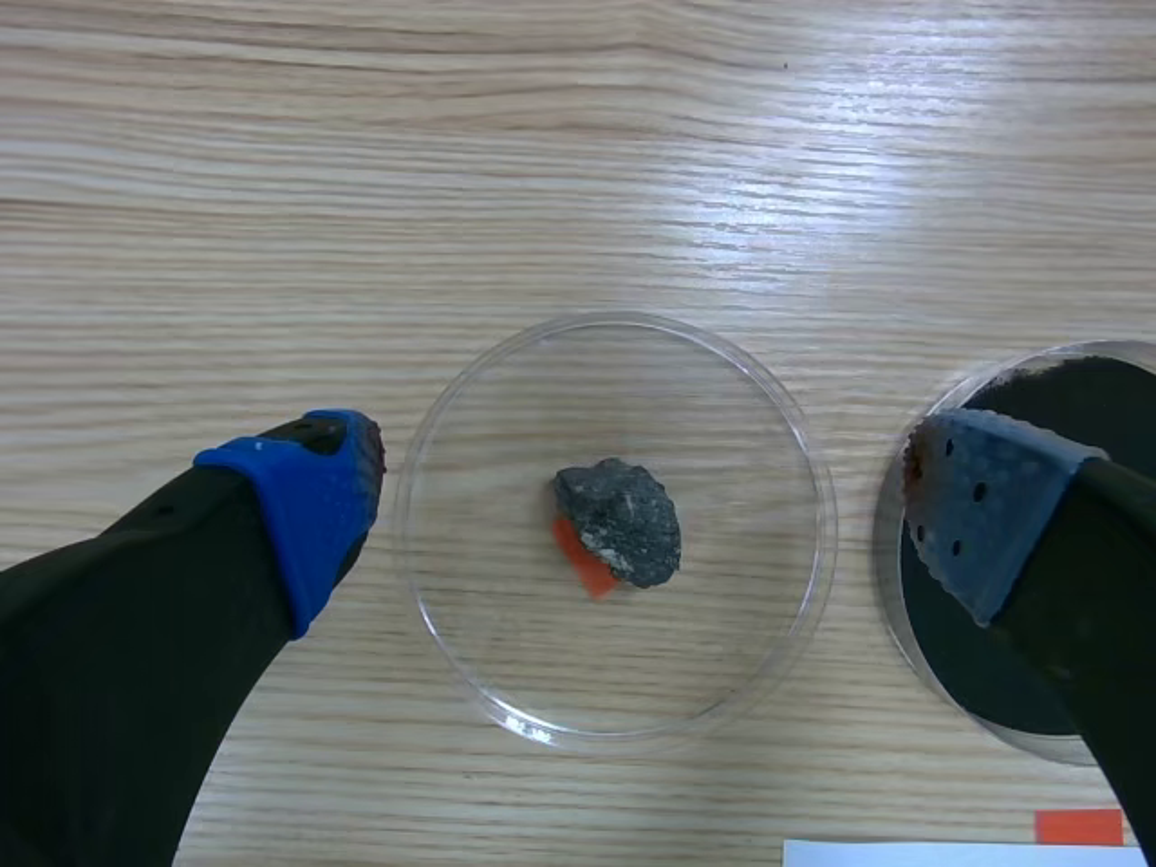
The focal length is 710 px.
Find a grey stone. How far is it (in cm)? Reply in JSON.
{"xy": [620, 521], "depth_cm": 14.2}
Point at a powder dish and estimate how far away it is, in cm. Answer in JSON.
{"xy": [987, 678], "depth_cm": 15.4}
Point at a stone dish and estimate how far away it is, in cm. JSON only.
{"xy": [795, 434], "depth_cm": 15.5}
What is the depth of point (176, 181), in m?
0.15
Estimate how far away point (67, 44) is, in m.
0.15
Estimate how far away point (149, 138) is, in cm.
15.3
